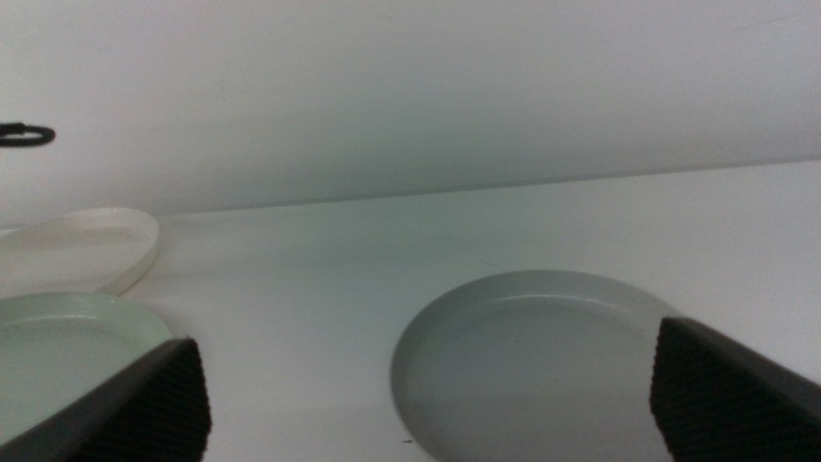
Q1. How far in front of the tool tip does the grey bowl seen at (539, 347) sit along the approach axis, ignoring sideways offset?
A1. 23.0 centimeters

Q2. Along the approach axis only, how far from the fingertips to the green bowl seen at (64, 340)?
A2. 26.9 centimeters

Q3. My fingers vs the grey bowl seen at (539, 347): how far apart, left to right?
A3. right 7.8 centimeters

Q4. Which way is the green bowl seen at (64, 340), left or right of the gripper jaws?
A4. left

